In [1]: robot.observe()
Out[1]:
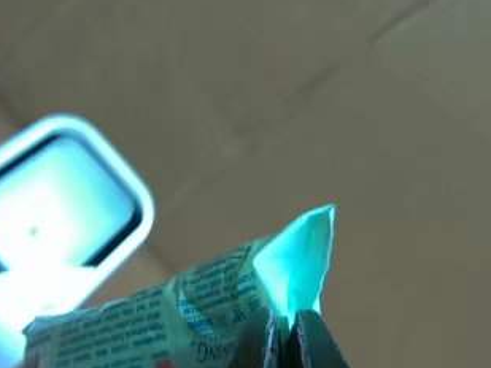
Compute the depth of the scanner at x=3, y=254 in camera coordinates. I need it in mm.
266 millimeters
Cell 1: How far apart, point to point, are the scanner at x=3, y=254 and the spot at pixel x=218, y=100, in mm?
164 millimeters
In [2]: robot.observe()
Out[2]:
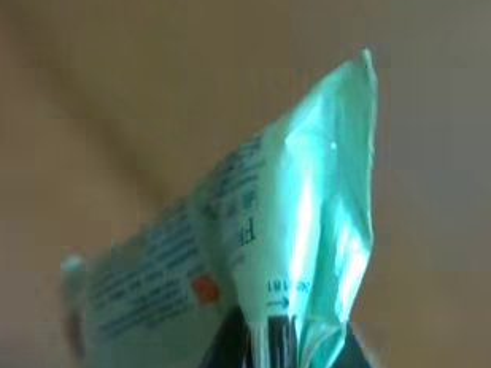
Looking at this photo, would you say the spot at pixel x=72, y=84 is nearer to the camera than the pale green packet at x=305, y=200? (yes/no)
no
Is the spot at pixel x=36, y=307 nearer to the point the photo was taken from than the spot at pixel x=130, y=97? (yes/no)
yes
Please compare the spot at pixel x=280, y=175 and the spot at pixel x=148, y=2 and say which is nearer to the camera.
the spot at pixel x=280, y=175
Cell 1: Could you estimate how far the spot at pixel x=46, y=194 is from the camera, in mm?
288 millimeters
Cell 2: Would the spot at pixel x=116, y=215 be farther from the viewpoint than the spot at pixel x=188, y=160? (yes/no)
no
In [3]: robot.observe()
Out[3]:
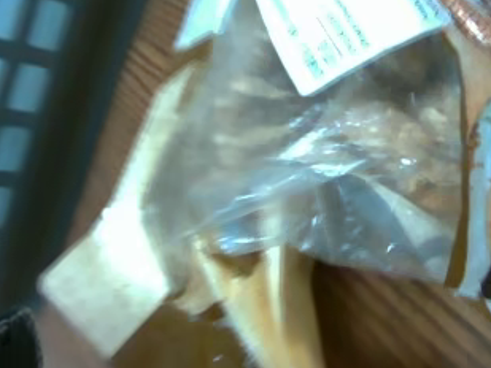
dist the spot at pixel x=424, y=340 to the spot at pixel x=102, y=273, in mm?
127 millimeters
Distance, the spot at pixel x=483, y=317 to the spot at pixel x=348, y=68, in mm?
77 millimeters
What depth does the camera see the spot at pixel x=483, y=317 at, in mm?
134 millimeters
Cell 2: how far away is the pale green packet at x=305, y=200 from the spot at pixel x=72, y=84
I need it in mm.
284 millimeters
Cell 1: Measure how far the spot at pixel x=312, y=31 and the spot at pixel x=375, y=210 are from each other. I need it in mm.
137 millimeters
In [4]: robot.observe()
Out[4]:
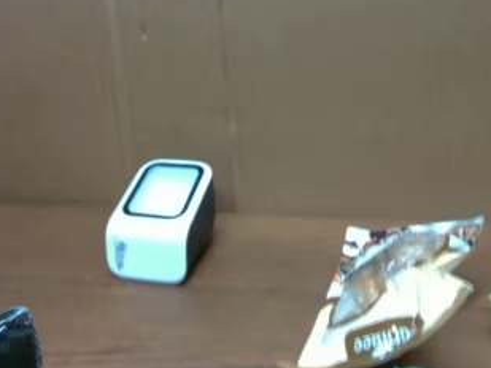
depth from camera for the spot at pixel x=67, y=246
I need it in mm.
634 millimeters
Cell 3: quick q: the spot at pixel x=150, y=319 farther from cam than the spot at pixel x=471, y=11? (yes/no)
yes
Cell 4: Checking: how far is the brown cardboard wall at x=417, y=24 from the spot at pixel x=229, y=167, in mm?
288 millimeters
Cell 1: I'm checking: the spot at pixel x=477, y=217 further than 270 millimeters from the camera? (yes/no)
yes
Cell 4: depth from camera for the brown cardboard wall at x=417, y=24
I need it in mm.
549 millimeters
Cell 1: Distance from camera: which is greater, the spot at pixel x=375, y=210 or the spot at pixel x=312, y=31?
the spot at pixel x=375, y=210
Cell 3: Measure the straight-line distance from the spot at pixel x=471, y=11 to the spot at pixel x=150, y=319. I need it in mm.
155 millimeters
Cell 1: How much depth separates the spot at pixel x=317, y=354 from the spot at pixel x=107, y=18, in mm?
270 millimeters
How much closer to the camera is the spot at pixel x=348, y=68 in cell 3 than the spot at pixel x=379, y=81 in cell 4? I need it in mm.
474 millimeters
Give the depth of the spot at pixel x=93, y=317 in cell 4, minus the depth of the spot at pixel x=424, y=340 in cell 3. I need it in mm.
359 millimeters
